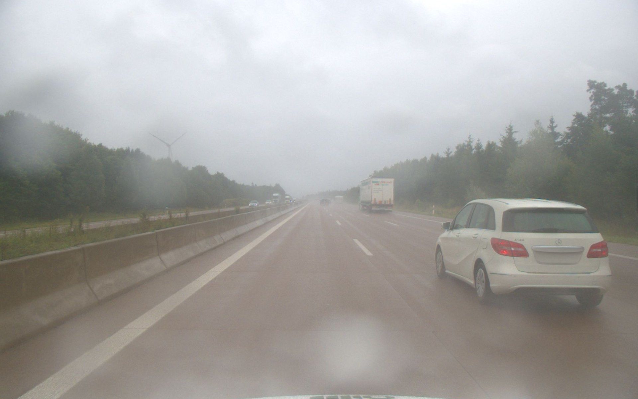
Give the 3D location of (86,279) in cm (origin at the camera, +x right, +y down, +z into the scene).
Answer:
(-330, 110, 746)

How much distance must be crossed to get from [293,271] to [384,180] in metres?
49.3

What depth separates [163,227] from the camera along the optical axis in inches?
486

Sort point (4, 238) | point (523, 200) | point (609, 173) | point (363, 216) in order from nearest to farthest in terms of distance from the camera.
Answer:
point (523, 200) < point (4, 238) < point (609, 173) < point (363, 216)

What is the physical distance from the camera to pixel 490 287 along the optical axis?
7.60 m

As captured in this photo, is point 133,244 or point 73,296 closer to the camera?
point 73,296

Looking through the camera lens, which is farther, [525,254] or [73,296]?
[73,296]

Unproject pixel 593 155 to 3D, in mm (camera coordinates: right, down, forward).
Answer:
(24591, -3542, 49061)

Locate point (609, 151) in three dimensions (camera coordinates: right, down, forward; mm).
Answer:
(26010, -3921, 48824)

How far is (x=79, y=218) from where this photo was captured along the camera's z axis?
383 inches

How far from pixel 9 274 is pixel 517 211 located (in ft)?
18.6

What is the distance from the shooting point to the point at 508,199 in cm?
767

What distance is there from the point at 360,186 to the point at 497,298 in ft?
176

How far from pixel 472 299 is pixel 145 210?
40.3 ft

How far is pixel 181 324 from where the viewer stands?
6475mm

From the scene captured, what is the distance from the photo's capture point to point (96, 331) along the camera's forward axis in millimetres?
6133

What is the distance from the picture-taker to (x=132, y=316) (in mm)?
6869

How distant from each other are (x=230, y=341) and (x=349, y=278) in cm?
477

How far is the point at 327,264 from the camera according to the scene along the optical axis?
12.7 meters

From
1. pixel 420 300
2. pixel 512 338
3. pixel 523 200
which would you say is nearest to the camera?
pixel 512 338

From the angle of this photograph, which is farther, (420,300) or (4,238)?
(4,238)

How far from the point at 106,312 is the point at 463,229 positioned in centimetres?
544

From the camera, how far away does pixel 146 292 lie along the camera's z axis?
858 cm
